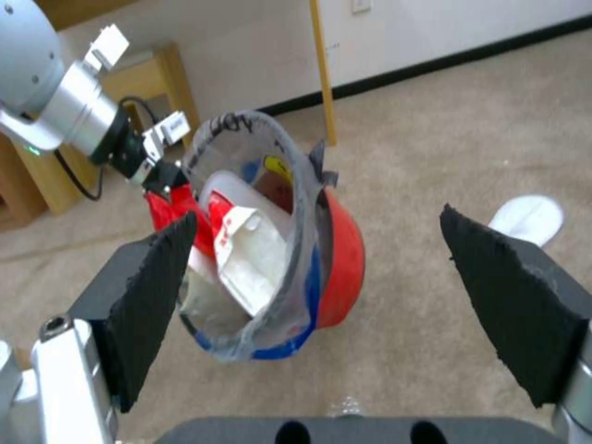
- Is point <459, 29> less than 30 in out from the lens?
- no
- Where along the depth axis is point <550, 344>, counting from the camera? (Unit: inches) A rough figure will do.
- around 3 in
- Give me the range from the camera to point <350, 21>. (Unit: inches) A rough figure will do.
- around 54 in
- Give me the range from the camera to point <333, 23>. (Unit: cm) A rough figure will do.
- around 137 cm
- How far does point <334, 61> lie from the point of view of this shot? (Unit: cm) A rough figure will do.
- around 143 cm
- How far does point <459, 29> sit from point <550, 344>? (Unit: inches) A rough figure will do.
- around 61 in
